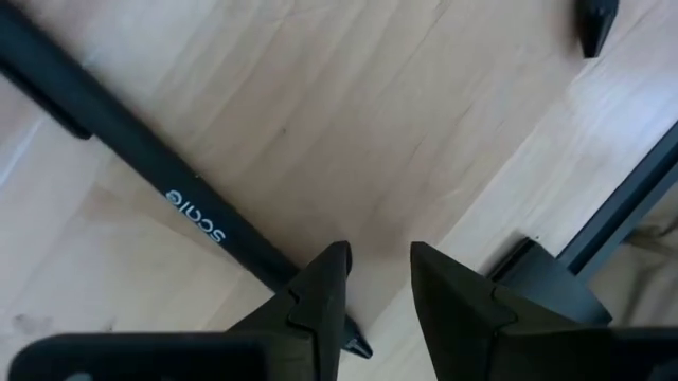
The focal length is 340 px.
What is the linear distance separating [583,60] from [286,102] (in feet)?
0.267

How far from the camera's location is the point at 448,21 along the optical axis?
0.084 meters

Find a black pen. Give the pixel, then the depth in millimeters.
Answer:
(159, 185), 87 millimeters

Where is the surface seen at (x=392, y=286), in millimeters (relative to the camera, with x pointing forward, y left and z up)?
(107, -16, -29)

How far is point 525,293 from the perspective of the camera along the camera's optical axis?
0.113 meters

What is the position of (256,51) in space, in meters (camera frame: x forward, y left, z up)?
(0.081, 0.020, 0.034)

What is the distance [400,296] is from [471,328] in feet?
0.147

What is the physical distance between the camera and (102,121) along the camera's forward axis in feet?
0.264

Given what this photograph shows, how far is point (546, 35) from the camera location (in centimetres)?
9.0

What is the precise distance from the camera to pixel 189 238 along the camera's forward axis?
9.3cm

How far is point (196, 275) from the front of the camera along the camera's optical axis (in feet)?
0.319

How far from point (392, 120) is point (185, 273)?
71mm

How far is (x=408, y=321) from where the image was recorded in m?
0.113

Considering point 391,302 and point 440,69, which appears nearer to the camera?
point 440,69

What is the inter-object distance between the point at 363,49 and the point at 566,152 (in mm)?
67

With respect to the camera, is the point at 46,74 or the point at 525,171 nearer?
the point at 46,74

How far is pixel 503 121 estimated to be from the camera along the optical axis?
0.095 m
